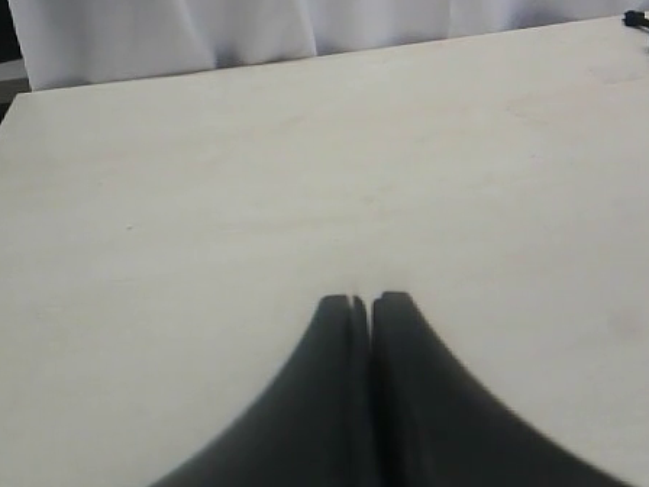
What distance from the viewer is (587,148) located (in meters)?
0.495

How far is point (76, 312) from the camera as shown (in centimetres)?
42.2

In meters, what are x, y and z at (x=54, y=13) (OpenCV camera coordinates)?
(-0.235, -0.201, 0.628)

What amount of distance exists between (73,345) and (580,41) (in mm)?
497

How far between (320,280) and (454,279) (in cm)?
7.7

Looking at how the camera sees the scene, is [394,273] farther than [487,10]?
No

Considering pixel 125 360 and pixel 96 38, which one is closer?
pixel 125 360

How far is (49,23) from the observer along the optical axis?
2.077 ft

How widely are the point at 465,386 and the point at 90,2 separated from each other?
2.042 ft

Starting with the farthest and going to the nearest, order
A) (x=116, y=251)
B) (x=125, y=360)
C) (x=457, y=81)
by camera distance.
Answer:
(x=457, y=81) → (x=116, y=251) → (x=125, y=360)

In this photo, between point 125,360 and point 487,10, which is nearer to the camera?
point 125,360

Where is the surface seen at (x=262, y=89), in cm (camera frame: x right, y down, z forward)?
(-5.4, -13.6, 62.5)

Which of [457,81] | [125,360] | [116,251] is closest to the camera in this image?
[125,360]

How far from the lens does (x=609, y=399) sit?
332 millimetres

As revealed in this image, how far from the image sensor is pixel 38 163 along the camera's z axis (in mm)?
563

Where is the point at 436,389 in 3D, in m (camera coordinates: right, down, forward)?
(0.013, 0.017, 0.084)

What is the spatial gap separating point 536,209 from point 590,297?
0.083 m

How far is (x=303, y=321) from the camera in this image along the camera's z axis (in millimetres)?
395

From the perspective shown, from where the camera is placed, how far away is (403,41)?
0.666m

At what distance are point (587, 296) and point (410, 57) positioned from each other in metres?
0.335

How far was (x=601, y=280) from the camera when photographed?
392 mm

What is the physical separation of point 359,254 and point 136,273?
0.446ft

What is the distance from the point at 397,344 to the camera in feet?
0.317
